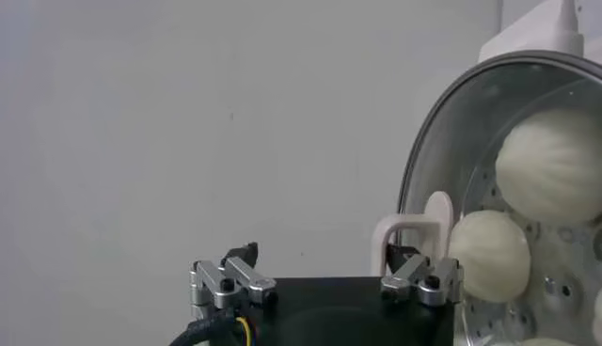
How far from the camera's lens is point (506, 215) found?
0.885ft

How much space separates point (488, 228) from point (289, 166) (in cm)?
33.2

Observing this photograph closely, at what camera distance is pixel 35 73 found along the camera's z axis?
0.508 metres

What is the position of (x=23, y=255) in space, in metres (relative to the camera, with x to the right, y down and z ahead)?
(-0.473, 0.133, 0.516)

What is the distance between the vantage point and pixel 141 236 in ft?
1.721

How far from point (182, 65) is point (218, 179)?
0.661 feet

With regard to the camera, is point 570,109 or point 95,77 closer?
point 570,109

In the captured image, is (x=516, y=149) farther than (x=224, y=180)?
No

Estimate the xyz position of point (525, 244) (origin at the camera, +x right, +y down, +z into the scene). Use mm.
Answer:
(178, 55, 246)

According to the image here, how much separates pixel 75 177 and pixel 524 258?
0.627m

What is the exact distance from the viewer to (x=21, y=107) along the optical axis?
509 millimetres

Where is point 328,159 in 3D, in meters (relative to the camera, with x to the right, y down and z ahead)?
(0.043, -0.029, 0.535)

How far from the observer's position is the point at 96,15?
0.512 meters

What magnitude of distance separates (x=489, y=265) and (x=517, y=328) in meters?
0.062

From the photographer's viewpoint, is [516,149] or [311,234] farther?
[311,234]

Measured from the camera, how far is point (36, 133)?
0.511 meters

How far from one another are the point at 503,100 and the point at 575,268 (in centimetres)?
13.2

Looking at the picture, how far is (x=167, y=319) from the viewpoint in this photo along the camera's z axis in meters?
0.530

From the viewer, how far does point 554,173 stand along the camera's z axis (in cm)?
18.8

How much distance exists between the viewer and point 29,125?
510mm

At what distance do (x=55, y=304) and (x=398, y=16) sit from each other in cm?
76.4
